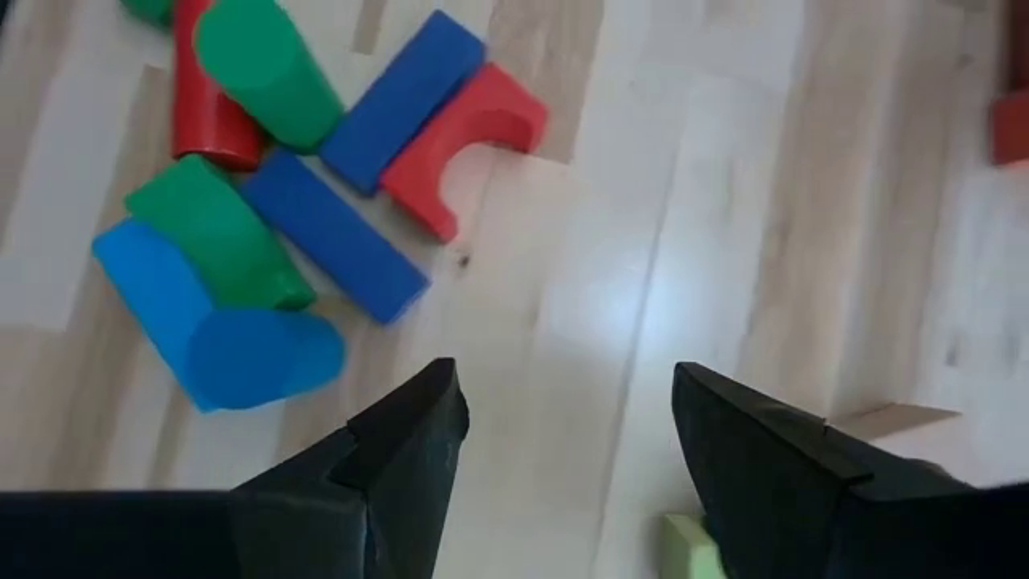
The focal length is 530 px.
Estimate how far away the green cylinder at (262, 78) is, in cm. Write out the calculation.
True span ~ 2.7 cm
Opposite edges: (240, 102), (302, 39)
Span in pixels = sqrt((302 - 240)**2 + (102 - 39)**2) = 88 px
Depth = focal length * true span / span in pixels = 530 * 2.7 / 88 = 16.3 cm
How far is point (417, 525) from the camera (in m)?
0.076
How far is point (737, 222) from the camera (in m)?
0.223
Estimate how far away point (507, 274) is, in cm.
21.4
